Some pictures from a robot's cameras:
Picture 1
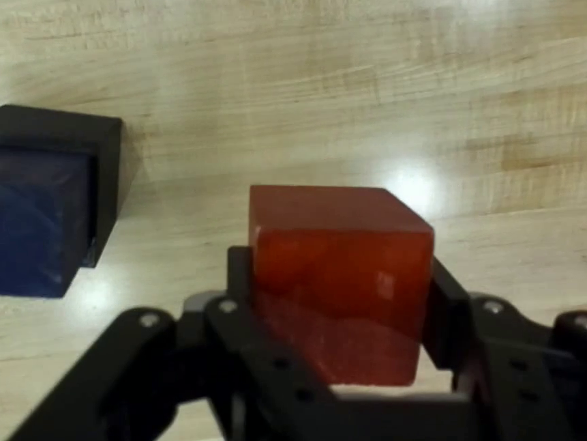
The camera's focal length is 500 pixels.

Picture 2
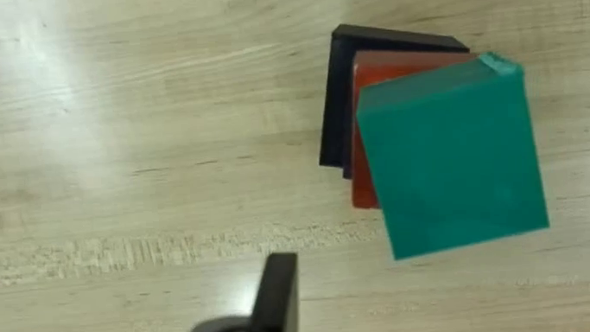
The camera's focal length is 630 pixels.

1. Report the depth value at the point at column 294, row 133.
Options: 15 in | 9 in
15 in
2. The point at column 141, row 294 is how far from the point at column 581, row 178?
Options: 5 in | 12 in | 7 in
12 in
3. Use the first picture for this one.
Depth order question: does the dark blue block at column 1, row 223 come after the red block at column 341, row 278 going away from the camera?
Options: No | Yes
Yes
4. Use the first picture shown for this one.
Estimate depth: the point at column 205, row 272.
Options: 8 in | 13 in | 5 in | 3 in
13 in
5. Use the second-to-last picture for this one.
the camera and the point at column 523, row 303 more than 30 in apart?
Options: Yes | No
No
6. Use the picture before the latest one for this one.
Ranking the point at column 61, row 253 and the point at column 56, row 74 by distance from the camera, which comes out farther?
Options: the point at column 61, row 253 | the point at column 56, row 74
the point at column 56, row 74
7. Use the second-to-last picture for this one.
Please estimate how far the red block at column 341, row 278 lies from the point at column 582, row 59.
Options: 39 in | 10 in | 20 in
10 in
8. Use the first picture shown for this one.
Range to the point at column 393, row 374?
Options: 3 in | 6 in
6 in
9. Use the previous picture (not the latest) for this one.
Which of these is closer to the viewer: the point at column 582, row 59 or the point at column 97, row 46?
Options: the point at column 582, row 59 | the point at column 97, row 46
the point at column 97, row 46
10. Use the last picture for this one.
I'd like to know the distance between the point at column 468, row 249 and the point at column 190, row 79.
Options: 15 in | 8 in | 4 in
8 in
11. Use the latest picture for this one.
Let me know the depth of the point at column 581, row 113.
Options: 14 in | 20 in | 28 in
14 in
